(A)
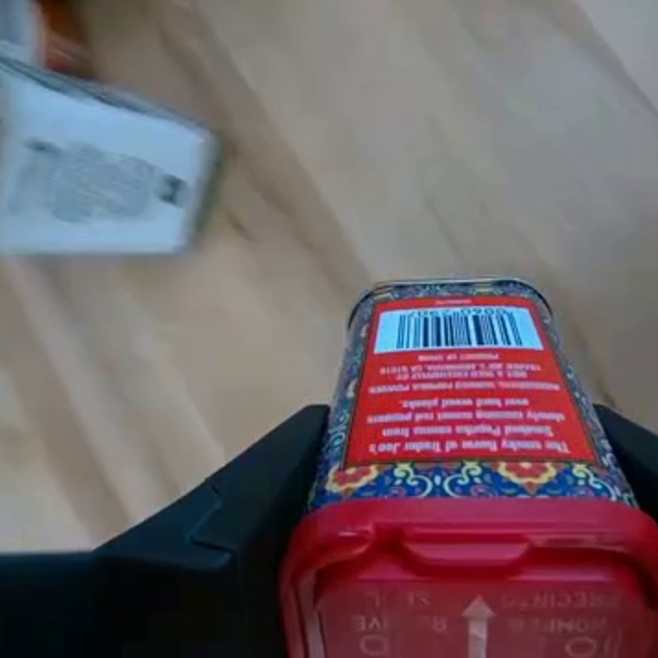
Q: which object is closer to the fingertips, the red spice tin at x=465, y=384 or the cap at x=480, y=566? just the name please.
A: red spice tin
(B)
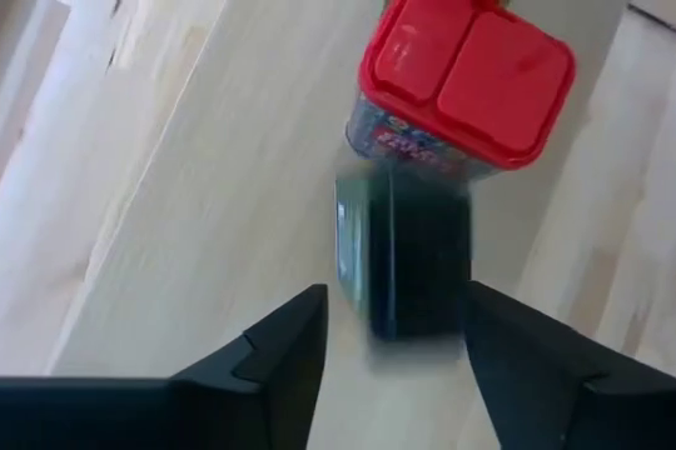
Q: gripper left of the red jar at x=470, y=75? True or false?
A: True.
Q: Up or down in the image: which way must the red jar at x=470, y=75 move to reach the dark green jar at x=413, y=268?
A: down
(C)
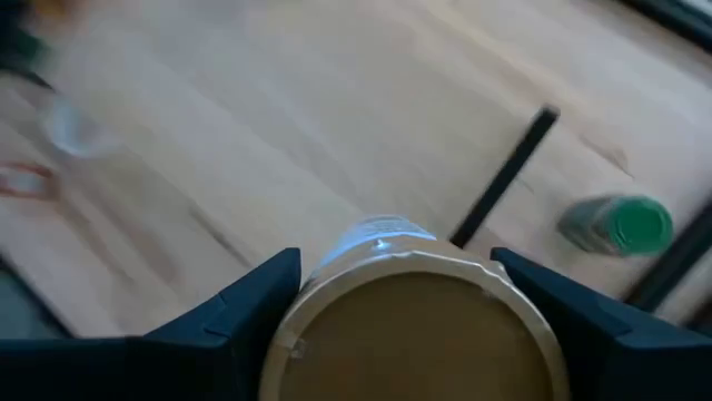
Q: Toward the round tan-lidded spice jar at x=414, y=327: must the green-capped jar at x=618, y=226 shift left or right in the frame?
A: left
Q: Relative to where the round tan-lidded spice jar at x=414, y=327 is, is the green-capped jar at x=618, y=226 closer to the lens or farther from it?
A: farther
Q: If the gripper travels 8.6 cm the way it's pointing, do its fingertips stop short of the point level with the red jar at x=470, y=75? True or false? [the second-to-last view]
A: False.
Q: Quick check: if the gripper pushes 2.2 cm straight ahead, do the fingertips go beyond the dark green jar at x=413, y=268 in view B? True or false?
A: True.
